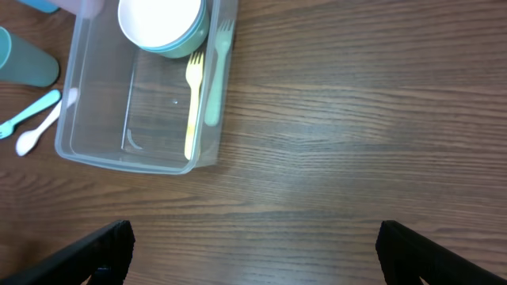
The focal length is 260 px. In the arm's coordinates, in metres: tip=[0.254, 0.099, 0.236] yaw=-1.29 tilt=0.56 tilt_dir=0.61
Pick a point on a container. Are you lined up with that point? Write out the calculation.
Container: pixel (122, 131)
Going straight down, the gripper lands at: (289, 186)
Gap right in the picture ≈ -0.260 m
Gap up in the picture ≈ 0.078 m
Picture right, in the arm's axes = (cos(yaw), sin(yaw)) = (cos(-1.29), sin(-1.29)) = (0.277, -0.961)
Picture up, in the arm's axes = (-sin(yaw), cos(yaw)) = (0.961, 0.277)
Move = gap right · picture right + gap up · picture up = -0.260 · (0.277, -0.961) + 0.078 · (0.961, 0.277) = (0.003, 0.271) m
Target = tip + move = (0.254, 0.099) + (0.003, 0.271) = (0.257, 0.370) m
Length of the move = √(0.003² + 0.271²) = 0.271 m
Lined up (within 0.02 m)? 0.271 ≥ 0.02, so no
